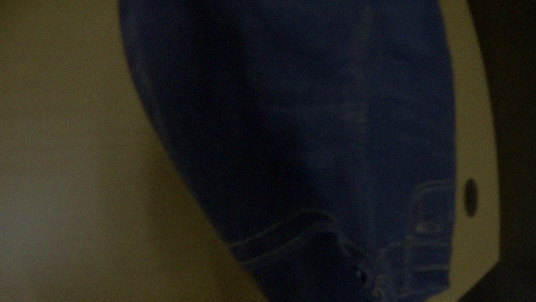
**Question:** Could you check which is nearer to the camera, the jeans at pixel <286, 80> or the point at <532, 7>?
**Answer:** jeans at pixel <286, 80>

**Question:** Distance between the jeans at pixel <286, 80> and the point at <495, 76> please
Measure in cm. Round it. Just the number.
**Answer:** 42

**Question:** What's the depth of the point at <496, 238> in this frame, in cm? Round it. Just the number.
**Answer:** 37

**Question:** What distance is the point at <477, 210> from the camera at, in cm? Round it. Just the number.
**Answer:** 33

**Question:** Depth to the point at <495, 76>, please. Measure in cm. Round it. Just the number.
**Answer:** 38

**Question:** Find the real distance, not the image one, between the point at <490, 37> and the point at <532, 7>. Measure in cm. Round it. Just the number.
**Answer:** 10

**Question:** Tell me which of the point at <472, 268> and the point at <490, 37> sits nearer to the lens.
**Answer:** point at <472, 268>

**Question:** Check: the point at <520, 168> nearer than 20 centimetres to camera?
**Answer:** no

